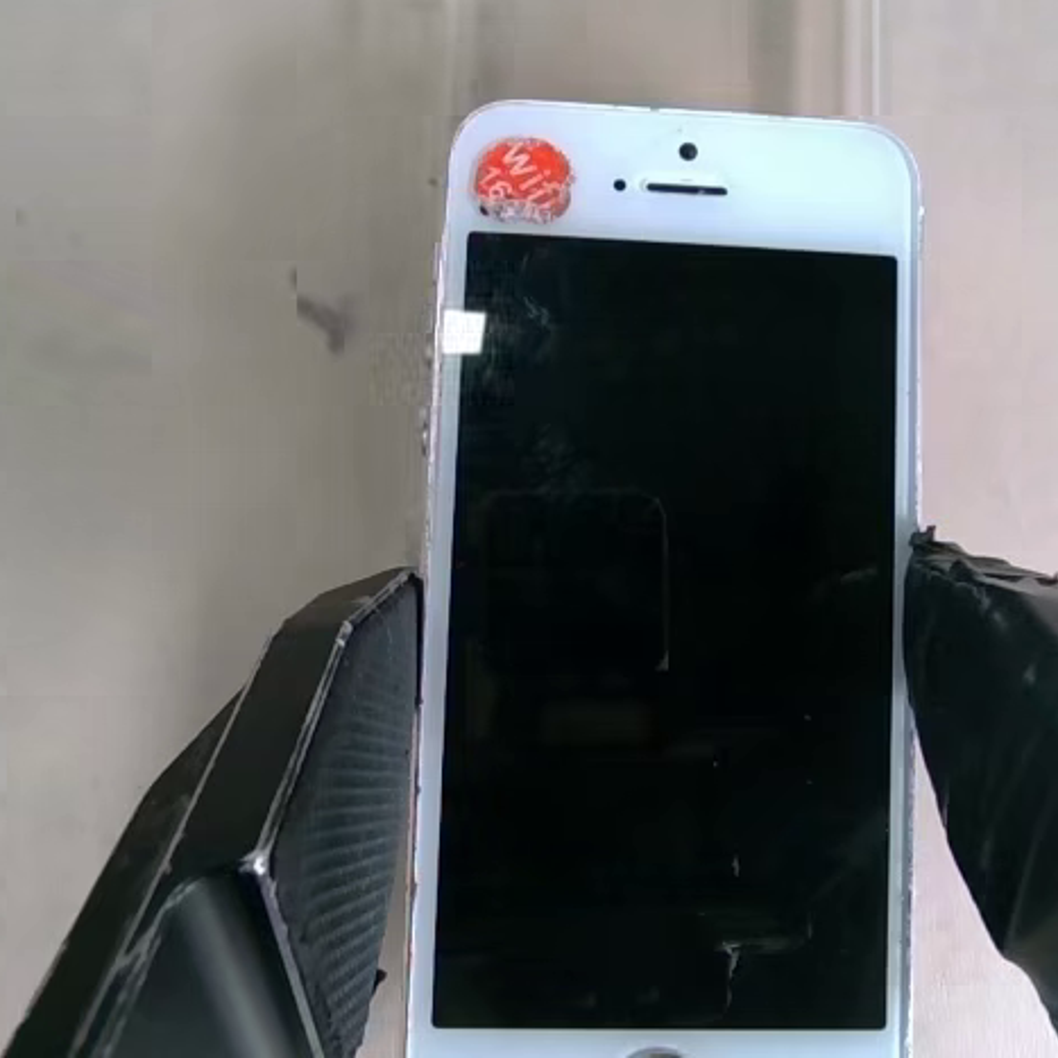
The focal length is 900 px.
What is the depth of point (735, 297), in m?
0.10
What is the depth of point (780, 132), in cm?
10.3
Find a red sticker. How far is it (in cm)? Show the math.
Location: (522, 171)
Endpoints: (473, 172), (572, 185)
Span in the image = √((572 − 473)² + (185 − 172)²) = 100 px
True span ≈ 1.1 cm
Depth = focal length × true span ÷ span in the image = 900 × 1.1 ÷ 100 = 9.9 cm
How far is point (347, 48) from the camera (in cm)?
11.5
